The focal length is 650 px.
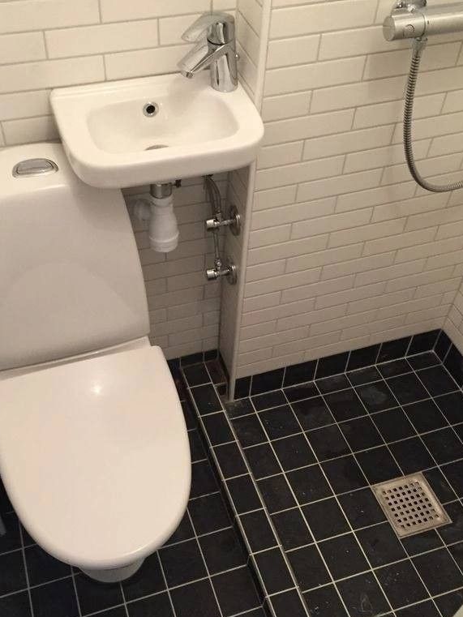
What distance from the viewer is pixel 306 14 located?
1.27 metres

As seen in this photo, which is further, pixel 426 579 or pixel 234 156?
pixel 426 579

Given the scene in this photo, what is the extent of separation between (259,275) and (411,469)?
0.70 meters

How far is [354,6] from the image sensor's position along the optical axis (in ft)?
4.24

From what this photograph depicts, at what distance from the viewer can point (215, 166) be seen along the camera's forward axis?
4.09ft

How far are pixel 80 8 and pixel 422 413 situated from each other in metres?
1.43

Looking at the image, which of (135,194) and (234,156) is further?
(135,194)

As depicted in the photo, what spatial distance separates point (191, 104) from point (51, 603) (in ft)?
4.00

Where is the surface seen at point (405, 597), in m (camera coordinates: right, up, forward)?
(0.42, -0.70, 1.57)

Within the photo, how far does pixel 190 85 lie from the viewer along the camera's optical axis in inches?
55.1

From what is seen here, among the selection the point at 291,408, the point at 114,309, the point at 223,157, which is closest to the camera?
the point at 223,157

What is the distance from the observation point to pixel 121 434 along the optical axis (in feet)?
4.42

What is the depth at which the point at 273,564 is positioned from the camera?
1595mm

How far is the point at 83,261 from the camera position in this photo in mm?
1387

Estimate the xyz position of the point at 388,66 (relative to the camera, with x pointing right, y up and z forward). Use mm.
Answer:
(329, 507, 1400)

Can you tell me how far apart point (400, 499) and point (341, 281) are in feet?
2.00

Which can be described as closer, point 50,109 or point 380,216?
point 50,109

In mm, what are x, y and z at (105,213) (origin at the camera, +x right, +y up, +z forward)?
(-262, 196, 1351)

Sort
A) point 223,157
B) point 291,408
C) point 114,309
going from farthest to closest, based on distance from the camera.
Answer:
point 291,408
point 114,309
point 223,157

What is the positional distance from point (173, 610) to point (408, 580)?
1.91 feet

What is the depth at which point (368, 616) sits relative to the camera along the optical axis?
1.54m

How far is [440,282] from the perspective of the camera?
1.94m

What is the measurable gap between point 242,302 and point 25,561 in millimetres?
870
